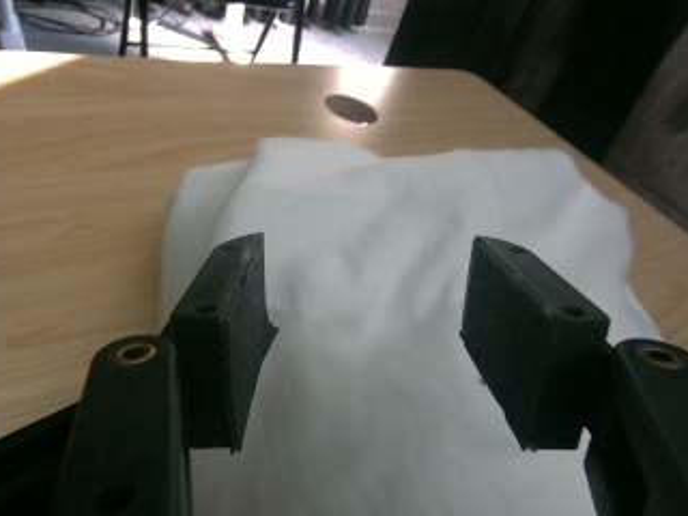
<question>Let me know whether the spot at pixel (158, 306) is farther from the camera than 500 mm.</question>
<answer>nope</answer>
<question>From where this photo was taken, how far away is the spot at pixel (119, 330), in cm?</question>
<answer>I'd estimate 19.8 cm.</answer>
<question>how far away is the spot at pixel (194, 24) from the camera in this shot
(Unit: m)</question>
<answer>Estimated at 1.924 m.</answer>
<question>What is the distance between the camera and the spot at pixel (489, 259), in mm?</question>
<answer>Roughly 97 mm from the viewpoint.</answer>
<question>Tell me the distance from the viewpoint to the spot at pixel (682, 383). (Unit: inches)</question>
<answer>It's 2.5 in away.</answer>
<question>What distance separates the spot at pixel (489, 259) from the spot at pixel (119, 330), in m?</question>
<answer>The distance is about 0.165 m.</answer>
